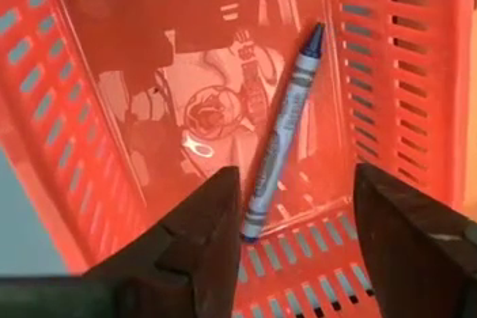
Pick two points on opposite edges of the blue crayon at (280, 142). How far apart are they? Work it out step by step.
Actual span ≈ 9.2 cm
Edge pixels: (247, 241), (320, 24)
Span in the image = √((320 - 247)² + (241 - 24)²) = 229 px
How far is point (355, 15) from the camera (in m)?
0.152
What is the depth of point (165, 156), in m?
0.163
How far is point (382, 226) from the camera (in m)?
0.086
